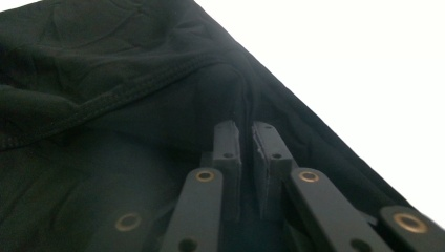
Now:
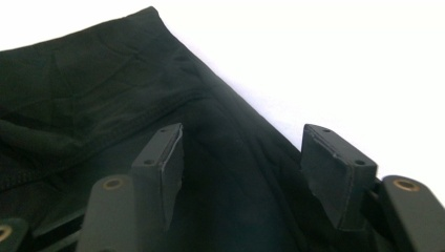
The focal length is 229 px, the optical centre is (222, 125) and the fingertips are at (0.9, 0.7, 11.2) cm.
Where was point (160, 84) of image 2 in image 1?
[169, 45]
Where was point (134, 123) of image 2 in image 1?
[139, 87]
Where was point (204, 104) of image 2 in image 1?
[218, 70]
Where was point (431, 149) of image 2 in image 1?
out of view
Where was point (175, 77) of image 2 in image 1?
[186, 38]
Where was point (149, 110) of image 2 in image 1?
[157, 75]
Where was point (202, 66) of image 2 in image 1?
[216, 28]
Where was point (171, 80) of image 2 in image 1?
[181, 41]
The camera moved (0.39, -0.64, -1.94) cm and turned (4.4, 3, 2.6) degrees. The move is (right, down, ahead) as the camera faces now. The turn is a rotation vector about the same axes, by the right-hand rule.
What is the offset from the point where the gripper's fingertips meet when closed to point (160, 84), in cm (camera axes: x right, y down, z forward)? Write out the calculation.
In image 1: (169, 45)
Lens distortion: small, but the parallax is too slight for a reliable depth
Depth ≈ 18.9 cm
Right of the camera = (x − centre x) × depth ÷ focal length = (160 − 222) × 18.9 ÷ 229 = -5.1 cm
Down from the camera = (y − centre y) × depth ÷ focal length = (84 − 125) × 18.9 ÷ 229 = -3.4 cm
Offset = (right, down, depth) − fingertips = (-5.1, -3.4, 18.9) − (0.9, 0.7, 11.2) = (-6.0, -4.1, 7.7) cm
If I closed now, would that point be between the fingertips? no
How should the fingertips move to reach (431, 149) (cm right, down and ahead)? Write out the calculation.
In image 1: out of view, so can't triangulate
Depth ≈ 15.1 cm
Right of the camera ≈ 14.0 cm
Down from the camera ≈ 1.6 cm
Offset = (right, down, depth) − fingertips = (14.0, 1.6, 15.1) − (0.9, 0.7, 11.2) = (13.1, 0.9, 3.9) cm
If I closed now, would that point be between the fingertips? no
